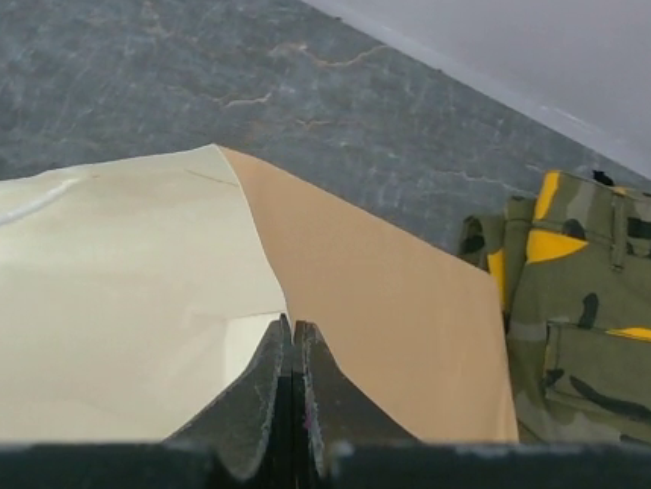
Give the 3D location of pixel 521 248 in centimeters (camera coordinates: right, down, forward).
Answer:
(14.8, 0.3, 45.5)

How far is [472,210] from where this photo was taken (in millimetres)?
500

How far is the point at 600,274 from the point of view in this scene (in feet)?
1.44

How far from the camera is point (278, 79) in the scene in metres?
0.54

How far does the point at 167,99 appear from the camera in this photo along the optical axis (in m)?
0.53

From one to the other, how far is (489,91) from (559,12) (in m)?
0.10

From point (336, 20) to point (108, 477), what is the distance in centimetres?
57.3

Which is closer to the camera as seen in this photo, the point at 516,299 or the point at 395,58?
the point at 516,299

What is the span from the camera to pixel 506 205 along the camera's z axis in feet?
1.65

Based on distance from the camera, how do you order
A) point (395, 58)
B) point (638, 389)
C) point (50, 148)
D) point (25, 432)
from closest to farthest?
point (25, 432), point (638, 389), point (50, 148), point (395, 58)

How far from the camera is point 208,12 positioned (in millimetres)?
559

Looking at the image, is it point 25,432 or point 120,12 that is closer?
point 25,432

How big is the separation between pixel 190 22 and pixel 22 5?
16.6 centimetres

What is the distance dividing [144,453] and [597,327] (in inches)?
17.65

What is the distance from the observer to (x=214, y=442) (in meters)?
0.08

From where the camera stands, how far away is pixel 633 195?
0.47 meters

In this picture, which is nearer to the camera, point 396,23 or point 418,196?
point 418,196

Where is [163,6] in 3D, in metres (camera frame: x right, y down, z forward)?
(-0.155, -0.226, 0.561)

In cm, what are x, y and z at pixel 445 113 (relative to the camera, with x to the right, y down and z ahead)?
(10.5, -11.6, 53.0)

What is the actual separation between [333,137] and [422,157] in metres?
0.08

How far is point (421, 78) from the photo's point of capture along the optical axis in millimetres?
541

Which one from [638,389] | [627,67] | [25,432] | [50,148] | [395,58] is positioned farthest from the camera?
[395,58]

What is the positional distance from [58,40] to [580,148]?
0.48 metres
